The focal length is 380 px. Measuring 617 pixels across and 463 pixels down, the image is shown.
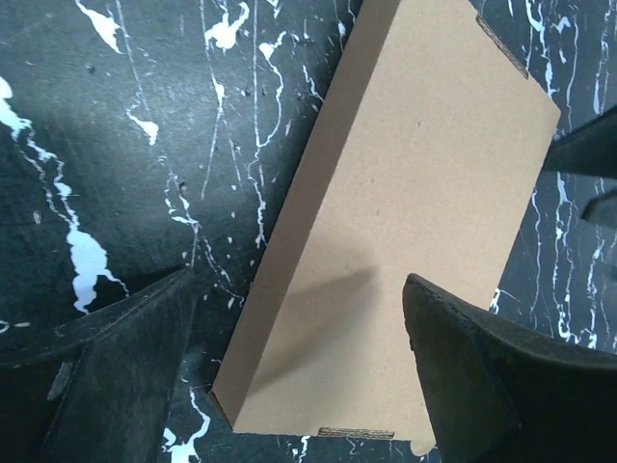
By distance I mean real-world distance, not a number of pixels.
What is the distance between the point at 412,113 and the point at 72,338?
142 millimetres

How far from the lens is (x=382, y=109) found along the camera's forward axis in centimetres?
14.9

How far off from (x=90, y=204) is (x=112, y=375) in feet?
0.224

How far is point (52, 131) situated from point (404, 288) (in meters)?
0.135

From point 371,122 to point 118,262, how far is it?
10.9 centimetres

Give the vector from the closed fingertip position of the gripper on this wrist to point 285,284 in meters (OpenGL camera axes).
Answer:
(-0.004, 0.000, 0.006)

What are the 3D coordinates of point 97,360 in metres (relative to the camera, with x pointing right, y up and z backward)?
(-0.044, -0.027, -0.080)

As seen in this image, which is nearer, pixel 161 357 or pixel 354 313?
pixel 161 357

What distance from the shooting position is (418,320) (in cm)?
12.8

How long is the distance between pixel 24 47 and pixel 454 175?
0.170m

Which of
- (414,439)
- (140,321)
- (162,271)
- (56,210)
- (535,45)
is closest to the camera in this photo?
(140,321)

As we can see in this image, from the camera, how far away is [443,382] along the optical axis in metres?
0.106

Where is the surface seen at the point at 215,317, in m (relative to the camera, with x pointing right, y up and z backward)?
(-0.037, -0.036, -0.162)

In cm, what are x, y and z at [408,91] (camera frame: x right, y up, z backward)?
(4.3, 5.8, -15.3)

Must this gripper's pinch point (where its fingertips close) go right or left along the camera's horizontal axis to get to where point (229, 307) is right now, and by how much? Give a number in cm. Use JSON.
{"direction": "left", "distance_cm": 2.9}

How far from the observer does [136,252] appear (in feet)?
0.461

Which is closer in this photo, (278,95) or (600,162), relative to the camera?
(278,95)

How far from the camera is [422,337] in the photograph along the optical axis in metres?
0.125

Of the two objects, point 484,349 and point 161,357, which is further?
point 161,357

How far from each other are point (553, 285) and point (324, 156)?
0.269m

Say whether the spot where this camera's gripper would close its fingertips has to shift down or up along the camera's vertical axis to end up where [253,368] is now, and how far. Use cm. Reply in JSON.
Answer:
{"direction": "down", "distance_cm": 3.2}

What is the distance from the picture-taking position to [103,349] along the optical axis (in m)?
0.082

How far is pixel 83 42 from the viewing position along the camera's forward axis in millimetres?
121

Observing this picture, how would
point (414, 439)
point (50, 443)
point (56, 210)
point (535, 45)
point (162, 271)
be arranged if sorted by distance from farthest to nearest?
point (535, 45) > point (414, 439) > point (162, 271) > point (56, 210) > point (50, 443)

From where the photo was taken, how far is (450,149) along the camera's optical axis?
0.172 meters

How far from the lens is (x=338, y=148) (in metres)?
0.146

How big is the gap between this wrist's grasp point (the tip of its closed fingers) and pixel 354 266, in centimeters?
2.4
